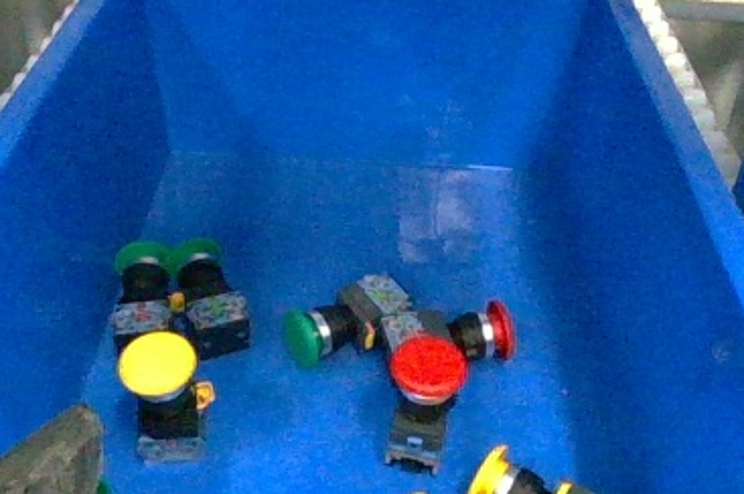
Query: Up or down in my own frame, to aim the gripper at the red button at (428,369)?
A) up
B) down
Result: B
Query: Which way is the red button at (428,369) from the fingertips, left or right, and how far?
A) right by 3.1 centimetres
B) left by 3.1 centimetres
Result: A
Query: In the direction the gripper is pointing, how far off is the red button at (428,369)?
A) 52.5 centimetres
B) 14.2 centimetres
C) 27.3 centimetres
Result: C
